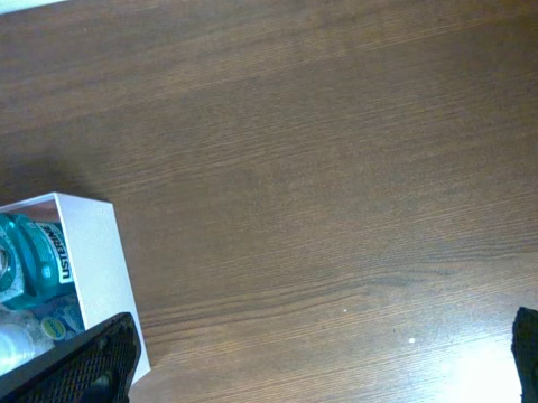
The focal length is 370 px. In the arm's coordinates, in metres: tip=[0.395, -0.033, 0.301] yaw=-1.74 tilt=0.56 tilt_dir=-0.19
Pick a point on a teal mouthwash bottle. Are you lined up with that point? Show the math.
Teal mouthwash bottle: pixel (14, 261)
Where the gripper would land: (311, 268)
Error right in the picture ≈ -0.229 m
Error up in the picture ≈ 0.011 m
Picture right, in the arm's axes = (cos(yaw), sin(yaw)) = (cos(-1.74), sin(-1.74)) = (-0.168, -0.986)
Picture up, in the arm's axes = (-sin(yaw), cos(yaw)) = (0.986, -0.168)
Move = error right · picture right + error up · picture up = -0.229 · (-0.168, -0.986) + 0.011 · (0.986, -0.168) = (0.049, 0.224) m
Target = tip + move = (0.395, -0.033) + (0.049, 0.224) = (0.444, 0.191) m
Length of the move = √(0.049² + 0.224²) = 0.229 m
Lined up (within 0.02 m)? 0.229 ≥ 0.02, so no
